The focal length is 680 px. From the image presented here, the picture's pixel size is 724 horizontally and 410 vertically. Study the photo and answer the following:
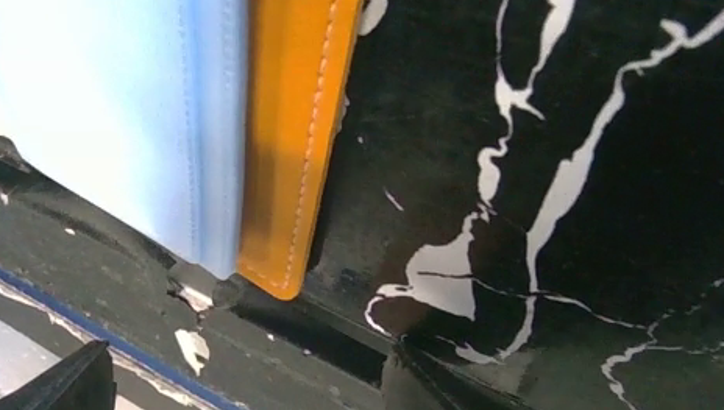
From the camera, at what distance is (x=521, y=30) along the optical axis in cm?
8.2

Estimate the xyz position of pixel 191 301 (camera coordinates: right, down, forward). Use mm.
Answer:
(-49, 28, 187)

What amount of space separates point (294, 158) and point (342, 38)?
25 millimetres

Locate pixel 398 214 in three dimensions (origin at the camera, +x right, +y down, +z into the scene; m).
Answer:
(0.006, 0.002, 0.114)

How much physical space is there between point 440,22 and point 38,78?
7.7cm

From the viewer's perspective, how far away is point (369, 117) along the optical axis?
10.2cm

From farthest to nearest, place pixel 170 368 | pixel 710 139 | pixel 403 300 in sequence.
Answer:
pixel 170 368, pixel 403 300, pixel 710 139

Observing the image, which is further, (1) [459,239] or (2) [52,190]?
(2) [52,190]

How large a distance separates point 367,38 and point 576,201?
0.115 ft

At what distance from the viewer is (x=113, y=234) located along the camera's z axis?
0.187 meters

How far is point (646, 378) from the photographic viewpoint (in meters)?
0.113

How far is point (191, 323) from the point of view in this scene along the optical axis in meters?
0.197

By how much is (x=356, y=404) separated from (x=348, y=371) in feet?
0.047

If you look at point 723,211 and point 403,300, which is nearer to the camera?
point 723,211

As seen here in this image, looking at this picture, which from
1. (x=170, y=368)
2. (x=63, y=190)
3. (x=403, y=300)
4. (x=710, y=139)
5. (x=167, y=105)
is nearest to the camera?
(x=710, y=139)

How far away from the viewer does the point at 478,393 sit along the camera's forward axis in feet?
0.361

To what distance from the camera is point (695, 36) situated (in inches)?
2.92

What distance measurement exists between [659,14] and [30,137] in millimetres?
119

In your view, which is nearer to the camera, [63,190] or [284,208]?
[284,208]

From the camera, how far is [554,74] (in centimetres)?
8.4

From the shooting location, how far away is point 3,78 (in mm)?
126

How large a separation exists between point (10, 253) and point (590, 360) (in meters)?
0.206

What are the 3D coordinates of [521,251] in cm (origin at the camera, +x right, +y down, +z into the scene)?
(2.3, 0.7, 10.6)
